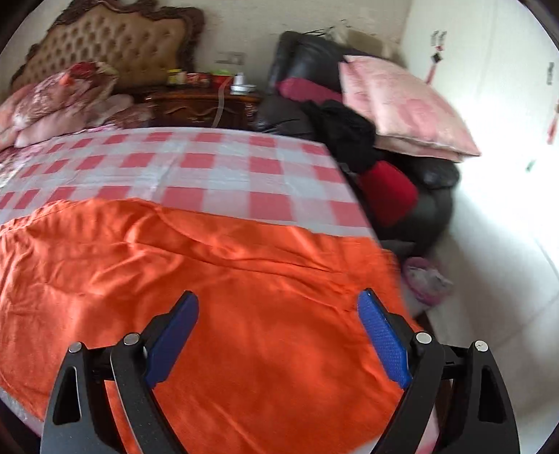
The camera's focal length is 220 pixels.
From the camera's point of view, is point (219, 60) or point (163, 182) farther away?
Point (219, 60) is the farther one.
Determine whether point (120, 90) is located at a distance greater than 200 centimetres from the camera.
No.
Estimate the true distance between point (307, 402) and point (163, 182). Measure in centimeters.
roughly 31.1 centimetres
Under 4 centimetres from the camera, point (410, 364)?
No.
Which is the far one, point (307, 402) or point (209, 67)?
Point (209, 67) sits farther back.
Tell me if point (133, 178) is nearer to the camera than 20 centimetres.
No.
